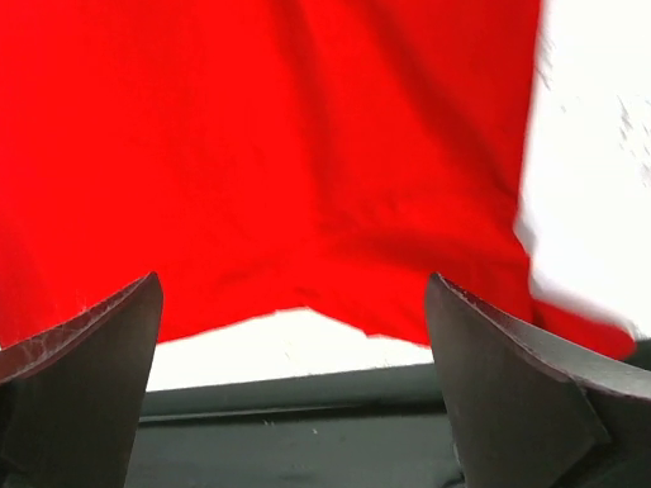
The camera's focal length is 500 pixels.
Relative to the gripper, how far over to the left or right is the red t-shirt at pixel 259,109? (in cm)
Left 2.3 centimeters
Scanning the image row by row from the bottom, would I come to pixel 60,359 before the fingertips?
Yes
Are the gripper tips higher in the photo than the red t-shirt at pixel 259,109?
No
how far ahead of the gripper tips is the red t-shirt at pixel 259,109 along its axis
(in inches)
7.7 inches
